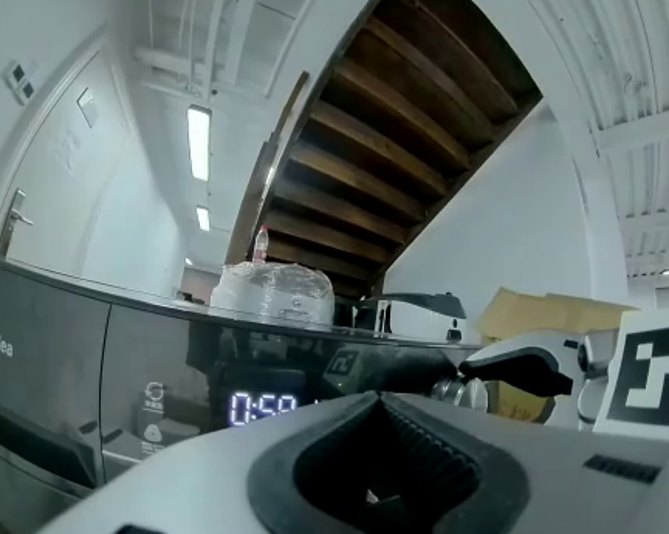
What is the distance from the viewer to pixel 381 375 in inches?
6.31

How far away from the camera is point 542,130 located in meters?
1.096

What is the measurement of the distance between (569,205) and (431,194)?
985 millimetres

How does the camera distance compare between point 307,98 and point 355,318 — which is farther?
point 355,318

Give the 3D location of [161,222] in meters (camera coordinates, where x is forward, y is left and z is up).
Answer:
(3.075, 2.503, 0.657)

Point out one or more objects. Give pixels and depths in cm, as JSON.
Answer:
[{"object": "display", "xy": [260, 409], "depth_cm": 12.5}]

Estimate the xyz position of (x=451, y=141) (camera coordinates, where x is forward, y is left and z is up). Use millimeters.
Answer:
(1400, -785, 896)

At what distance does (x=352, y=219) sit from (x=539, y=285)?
1.359 metres

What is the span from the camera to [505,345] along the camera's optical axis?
16.2 centimetres

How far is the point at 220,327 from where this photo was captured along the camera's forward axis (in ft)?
0.425

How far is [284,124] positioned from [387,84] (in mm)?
804

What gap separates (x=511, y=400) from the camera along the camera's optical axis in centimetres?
52.8

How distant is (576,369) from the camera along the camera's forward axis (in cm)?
9.7

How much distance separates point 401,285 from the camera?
6.724 ft

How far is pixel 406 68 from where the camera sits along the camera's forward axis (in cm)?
104.9

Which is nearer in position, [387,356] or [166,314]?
[166,314]

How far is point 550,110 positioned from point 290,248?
2.284m

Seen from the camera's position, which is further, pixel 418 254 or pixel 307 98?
pixel 418 254
